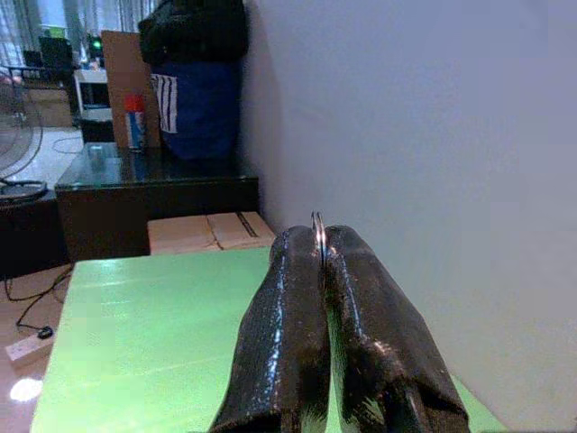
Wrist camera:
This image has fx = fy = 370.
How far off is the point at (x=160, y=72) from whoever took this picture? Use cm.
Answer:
Roughly 108.8 cm.
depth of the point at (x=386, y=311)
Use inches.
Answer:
Approximately 2.5 in.
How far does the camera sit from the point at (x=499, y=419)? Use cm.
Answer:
Somewhere near 38.3 cm.
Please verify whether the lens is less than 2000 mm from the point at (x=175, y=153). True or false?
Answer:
True
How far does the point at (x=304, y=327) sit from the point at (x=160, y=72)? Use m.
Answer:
roughly 1.186 m
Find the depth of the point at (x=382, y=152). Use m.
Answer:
Estimated at 0.524 m.
